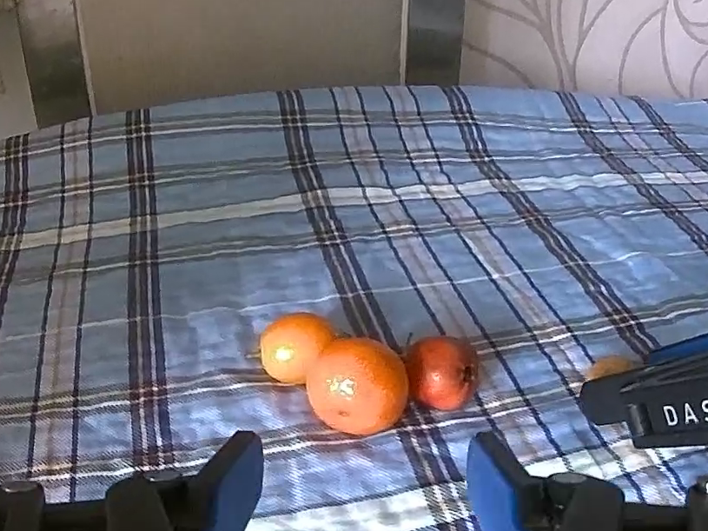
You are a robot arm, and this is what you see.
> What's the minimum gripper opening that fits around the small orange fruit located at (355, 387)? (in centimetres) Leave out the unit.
3.8
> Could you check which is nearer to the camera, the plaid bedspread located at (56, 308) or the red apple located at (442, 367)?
red apple
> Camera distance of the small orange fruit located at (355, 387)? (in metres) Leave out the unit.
0.239
